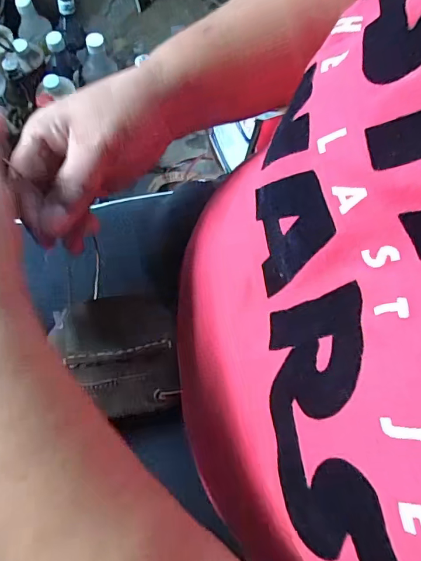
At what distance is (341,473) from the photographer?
152 mm

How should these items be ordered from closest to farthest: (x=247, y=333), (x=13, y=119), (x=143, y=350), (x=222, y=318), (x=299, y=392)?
(x=299, y=392) → (x=247, y=333) → (x=222, y=318) → (x=143, y=350) → (x=13, y=119)

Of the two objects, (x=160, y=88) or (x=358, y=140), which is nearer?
(x=358, y=140)

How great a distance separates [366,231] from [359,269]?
0.051 feet

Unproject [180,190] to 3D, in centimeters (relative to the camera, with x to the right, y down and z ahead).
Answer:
(-2.9, -8.4, 39.6)

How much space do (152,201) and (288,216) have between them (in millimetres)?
227

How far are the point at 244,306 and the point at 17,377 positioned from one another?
4.58 inches

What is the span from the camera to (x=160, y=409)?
301 millimetres

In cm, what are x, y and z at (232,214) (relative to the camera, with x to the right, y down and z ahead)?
(1.2, -3.9, 25.2)

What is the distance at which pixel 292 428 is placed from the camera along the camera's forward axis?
17.7 centimetres

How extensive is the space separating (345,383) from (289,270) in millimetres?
61

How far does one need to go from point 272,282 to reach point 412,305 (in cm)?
7.0

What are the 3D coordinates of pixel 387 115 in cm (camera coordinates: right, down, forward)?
(6.4, -6.1, 16.2)

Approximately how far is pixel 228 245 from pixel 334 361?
0.099 meters

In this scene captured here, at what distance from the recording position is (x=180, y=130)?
290 millimetres

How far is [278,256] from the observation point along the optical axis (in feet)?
0.687

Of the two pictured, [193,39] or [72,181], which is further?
[193,39]

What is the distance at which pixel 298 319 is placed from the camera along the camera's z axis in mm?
197

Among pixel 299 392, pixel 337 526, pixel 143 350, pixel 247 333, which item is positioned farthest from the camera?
pixel 143 350

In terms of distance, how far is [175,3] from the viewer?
3.164ft

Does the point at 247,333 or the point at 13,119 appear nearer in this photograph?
the point at 247,333

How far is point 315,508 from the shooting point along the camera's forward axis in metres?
0.164

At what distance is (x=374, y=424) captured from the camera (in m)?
0.146
